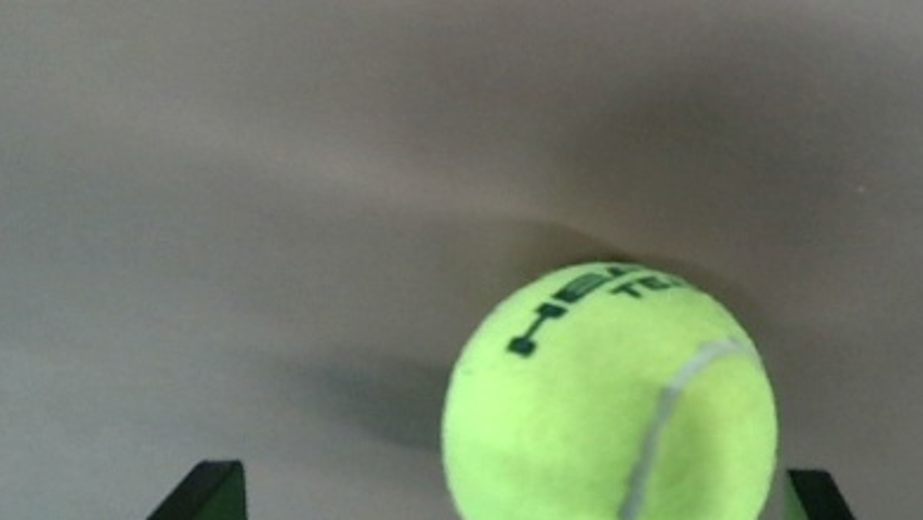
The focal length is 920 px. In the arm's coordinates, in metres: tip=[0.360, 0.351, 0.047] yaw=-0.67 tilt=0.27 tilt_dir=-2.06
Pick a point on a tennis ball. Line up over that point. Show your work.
Tennis ball: pixel (610, 405)
Where the gripper would land: (521, 487)
Gap right in the image: about 0.014 m
Gap up in the image: about 0.020 m
Image right, in the arm's axes = (cos(yaw), sin(yaw)) = (cos(-0.67), sin(-0.67)) = (0.784, -0.621)
Image up, in the arm's axes = (-sin(yaw), cos(yaw)) = (0.621, 0.784)
Move = gap right * image right + gap up * image up = 0.014 * (0.784, -0.621) + 0.020 * (0.621, 0.784) = (0.023, 0.007) m
Target = tip + move = (0.360, 0.351) + (0.023, 0.007) = (0.383, 0.358) m
Distance to move = sqrt(0.023^2 + 0.007^2) = 0.024 m
Lined up to begin with (within 0.02 m)? 0.024 >= 0.02, so no
